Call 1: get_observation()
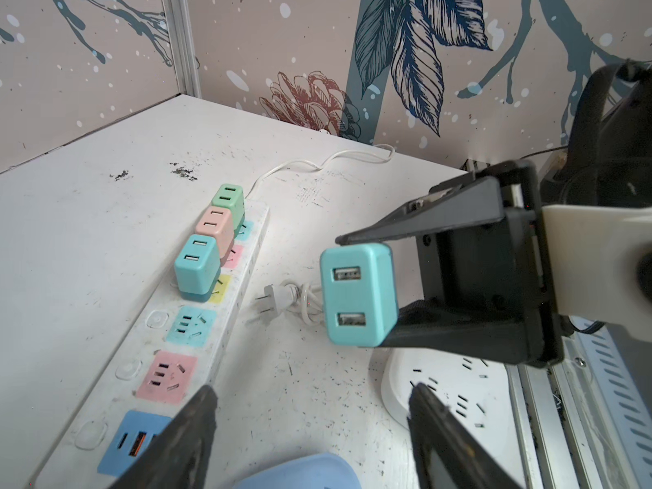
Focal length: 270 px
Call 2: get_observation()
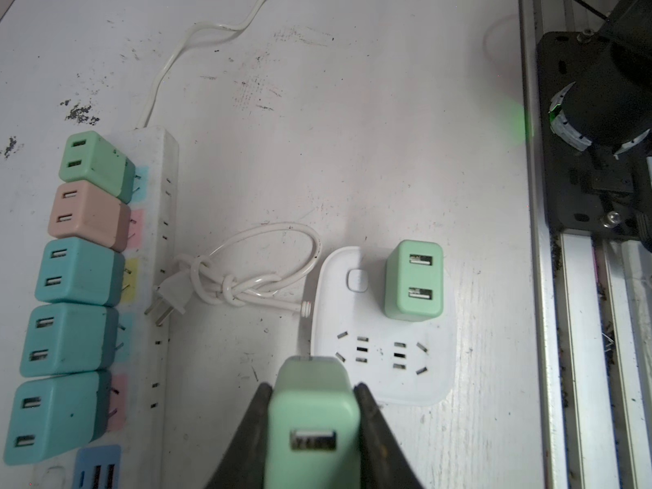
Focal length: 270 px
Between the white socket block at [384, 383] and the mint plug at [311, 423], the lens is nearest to the mint plug.
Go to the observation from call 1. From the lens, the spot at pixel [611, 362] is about 0.321 meters away.
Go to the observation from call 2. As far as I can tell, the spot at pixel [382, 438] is 0.070 meters from the camera.
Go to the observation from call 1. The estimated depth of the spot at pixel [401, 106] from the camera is 0.606 meters.
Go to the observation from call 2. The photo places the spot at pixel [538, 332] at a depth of 0.218 meters.
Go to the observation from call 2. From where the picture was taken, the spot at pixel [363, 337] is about 0.194 meters away.
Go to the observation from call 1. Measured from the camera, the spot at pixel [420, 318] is 0.172 meters away.
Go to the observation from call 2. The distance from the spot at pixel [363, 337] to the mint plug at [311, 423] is 0.123 meters.
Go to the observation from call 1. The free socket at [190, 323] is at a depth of 0.243 meters.
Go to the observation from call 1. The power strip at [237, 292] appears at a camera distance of 0.275 meters.
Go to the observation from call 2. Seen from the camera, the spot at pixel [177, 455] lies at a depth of 0.207 meters.
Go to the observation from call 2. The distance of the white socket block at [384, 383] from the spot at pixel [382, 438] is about 0.124 meters.
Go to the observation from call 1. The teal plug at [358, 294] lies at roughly 0.116 meters from the camera.
